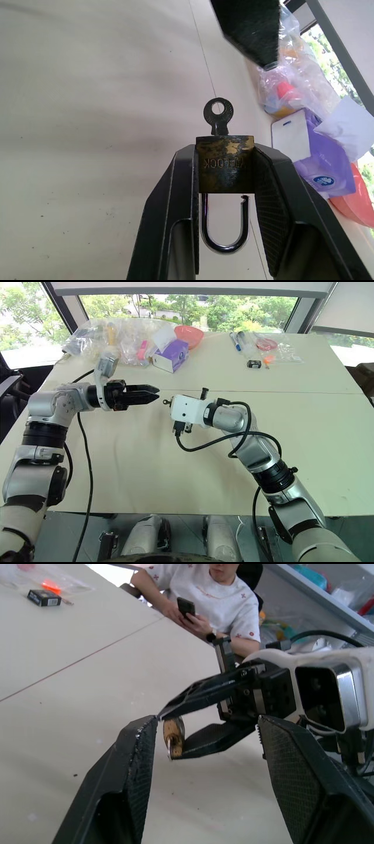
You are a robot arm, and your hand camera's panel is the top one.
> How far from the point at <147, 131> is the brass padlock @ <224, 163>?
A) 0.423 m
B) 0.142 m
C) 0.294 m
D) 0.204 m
B) 0.142 m
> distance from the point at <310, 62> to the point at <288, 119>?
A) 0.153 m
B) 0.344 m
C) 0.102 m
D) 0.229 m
A) 0.153 m
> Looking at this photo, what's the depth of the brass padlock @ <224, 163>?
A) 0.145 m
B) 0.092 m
B) 0.092 m
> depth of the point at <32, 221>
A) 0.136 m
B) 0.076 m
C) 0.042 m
A) 0.136 m
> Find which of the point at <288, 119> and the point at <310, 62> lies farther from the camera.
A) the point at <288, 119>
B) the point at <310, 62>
B) the point at <310, 62>
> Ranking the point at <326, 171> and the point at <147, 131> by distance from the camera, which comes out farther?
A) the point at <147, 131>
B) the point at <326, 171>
B) the point at <326, 171>
